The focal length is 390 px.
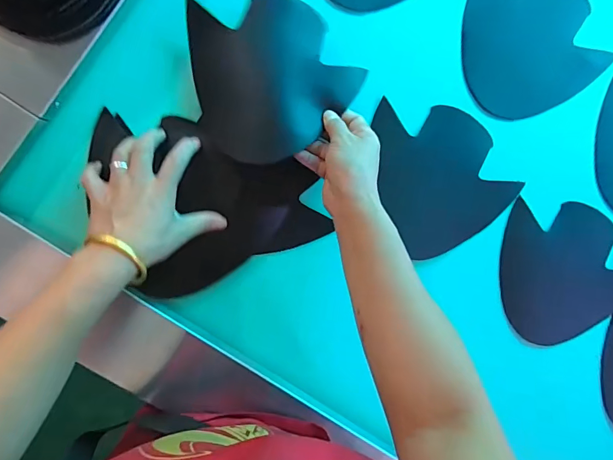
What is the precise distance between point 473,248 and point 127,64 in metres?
0.48

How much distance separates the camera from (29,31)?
15.73 inches

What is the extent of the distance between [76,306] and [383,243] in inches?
10.75

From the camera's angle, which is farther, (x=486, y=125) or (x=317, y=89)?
(x=486, y=125)

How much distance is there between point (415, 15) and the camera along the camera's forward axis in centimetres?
46.2

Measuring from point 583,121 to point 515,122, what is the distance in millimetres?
95

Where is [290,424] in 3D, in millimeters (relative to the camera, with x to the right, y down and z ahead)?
(-18, 227, 476)

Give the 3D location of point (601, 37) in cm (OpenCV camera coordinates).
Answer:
(38.3, -24.9, 48.0)

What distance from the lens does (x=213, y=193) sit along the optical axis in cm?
46.6

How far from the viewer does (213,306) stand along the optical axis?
0.47 m

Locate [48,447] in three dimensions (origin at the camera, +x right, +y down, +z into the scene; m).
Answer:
(-0.252, 0.212, 0.409)

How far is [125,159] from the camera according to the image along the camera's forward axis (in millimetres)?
412

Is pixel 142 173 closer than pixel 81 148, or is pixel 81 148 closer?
pixel 142 173

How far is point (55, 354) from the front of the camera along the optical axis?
13.45 inches

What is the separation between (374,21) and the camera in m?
0.45

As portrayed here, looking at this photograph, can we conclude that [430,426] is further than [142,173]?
No

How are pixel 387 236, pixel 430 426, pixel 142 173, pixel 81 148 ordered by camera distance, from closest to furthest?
pixel 430 426 → pixel 387 236 → pixel 142 173 → pixel 81 148

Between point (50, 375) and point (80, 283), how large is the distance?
0.08m

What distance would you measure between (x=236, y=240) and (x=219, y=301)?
2.92 inches

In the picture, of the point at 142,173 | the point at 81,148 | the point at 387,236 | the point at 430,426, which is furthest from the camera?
the point at 81,148

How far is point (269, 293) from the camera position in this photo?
18.79 inches

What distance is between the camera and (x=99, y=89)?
0.44m

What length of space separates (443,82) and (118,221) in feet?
1.31
